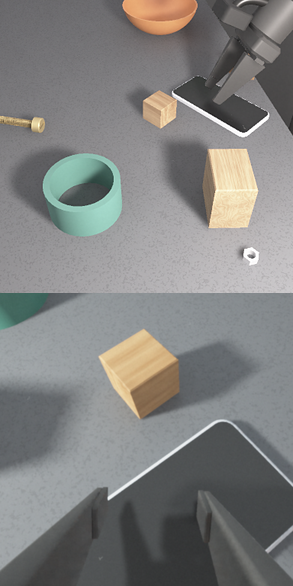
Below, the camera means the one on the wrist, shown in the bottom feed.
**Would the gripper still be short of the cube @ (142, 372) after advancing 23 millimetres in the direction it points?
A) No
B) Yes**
B) Yes

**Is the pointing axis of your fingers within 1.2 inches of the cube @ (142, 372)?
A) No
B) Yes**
A) No

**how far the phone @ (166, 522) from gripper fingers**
22 millimetres

